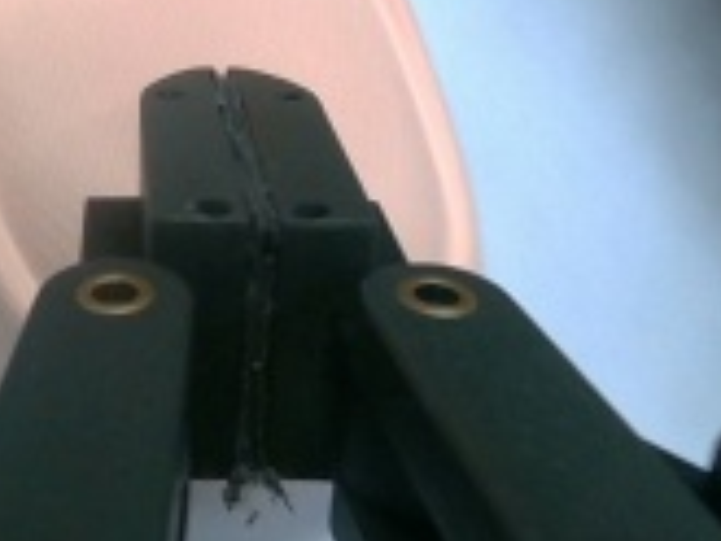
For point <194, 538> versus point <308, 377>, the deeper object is point <194, 538>.
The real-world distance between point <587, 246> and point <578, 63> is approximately 48 millimetres.
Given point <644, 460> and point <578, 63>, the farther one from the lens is point <578, 63>.
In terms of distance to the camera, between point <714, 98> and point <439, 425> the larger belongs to point <714, 98>.
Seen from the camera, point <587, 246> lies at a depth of 186 millimetres.
